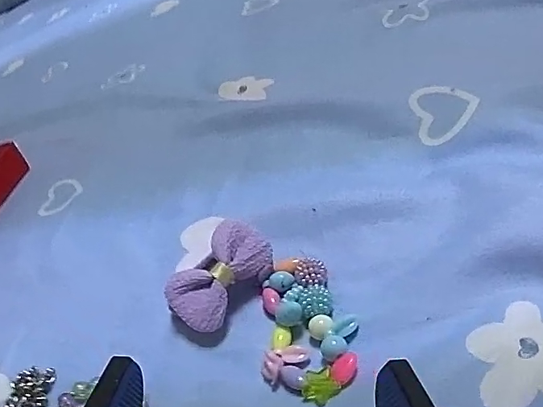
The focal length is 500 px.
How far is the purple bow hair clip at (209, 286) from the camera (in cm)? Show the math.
Actual size ≈ 4.8 cm
Opposite edges: (180, 319), (259, 232)
Apparent size = √((259 - 180)² + (319 - 232)²) = 118 px
Distance = focal length × actual size / apparent size = 500 × 4.8 / 118 = 20.3 cm
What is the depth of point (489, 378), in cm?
13.7
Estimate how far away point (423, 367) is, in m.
0.149
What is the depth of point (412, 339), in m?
0.158
